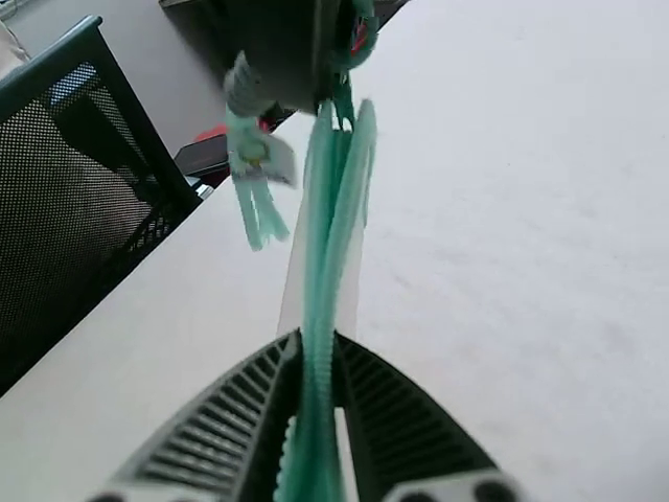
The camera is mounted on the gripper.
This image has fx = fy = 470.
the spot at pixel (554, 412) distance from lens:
23 centimeters
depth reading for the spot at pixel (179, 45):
222 centimeters
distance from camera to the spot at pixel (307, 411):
11 centimeters
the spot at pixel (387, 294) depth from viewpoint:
33 centimeters
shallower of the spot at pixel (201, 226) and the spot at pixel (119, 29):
the spot at pixel (201, 226)
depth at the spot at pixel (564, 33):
44 centimeters
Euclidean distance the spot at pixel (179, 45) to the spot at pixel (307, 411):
244 centimeters
